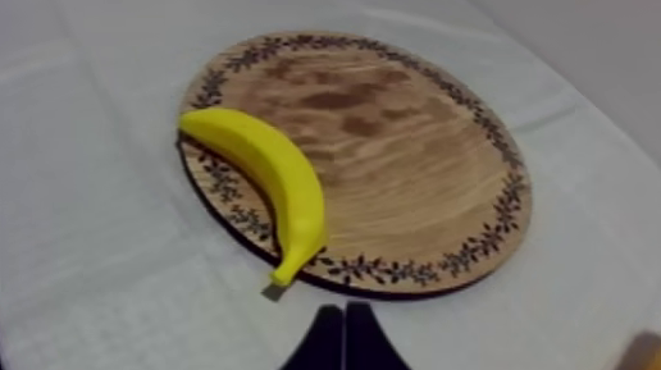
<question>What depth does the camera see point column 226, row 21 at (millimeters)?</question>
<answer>486mm</answer>
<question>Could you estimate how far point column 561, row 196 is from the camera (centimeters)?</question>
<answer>44.0cm</answer>
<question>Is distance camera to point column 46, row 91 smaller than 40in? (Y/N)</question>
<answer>Y</answer>
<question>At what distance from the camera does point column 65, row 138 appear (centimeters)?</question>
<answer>33.6cm</answer>
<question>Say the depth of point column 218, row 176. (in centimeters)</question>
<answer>34.0cm</answer>
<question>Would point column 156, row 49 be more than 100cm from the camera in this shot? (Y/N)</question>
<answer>N</answer>
